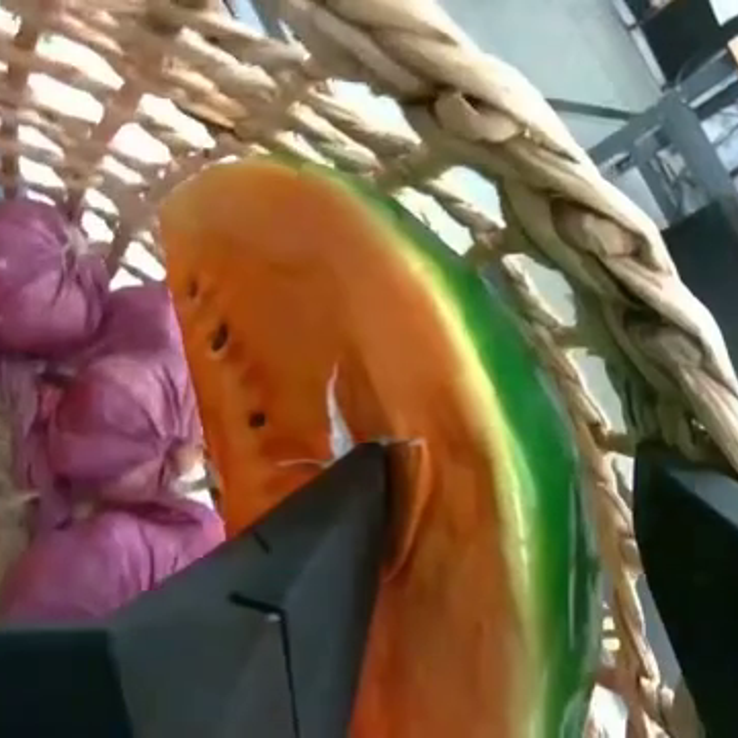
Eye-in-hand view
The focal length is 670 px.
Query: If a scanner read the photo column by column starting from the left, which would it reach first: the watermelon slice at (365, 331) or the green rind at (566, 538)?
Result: the watermelon slice
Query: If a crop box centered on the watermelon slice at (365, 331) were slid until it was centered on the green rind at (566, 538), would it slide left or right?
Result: right
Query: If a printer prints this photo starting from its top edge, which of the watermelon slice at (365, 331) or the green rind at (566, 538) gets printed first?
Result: the watermelon slice
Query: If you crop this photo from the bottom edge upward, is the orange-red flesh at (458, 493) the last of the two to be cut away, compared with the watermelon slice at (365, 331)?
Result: no
